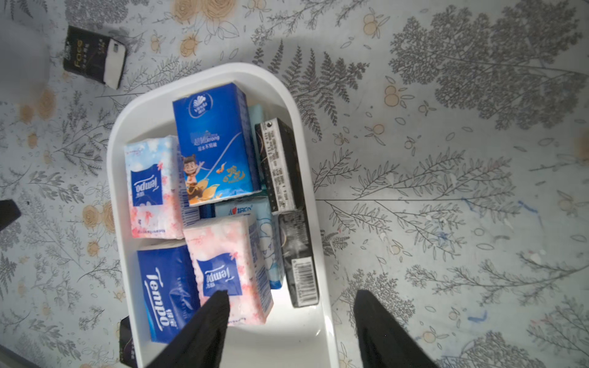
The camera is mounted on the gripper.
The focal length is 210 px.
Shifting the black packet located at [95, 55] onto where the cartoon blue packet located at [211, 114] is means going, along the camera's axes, 15.6 cm to the right, 8.4 cm down and 7.7 cm back.
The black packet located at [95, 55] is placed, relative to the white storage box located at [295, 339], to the left in this shot.
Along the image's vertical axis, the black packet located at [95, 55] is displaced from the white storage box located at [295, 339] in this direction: up.
